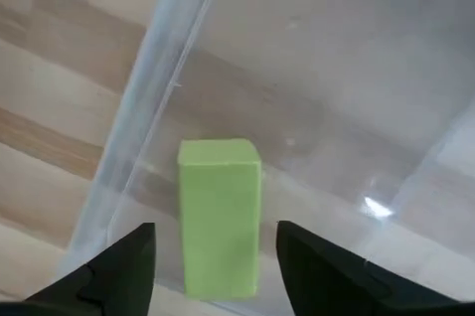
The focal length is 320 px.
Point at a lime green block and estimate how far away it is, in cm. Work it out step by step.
Position in the image: (219, 219)
Opposite edges: (179, 221), (259, 217)
Apparent span = √((259 − 179)² + (221 − 217)²) = 80 px
True span ≈ 3.1 cm
Depth = focal length × true span ÷ apparent span = 320 × 3.1 ÷ 80 = 12.4 cm
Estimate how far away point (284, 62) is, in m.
0.134
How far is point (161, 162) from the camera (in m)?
0.154
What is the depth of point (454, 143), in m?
0.145
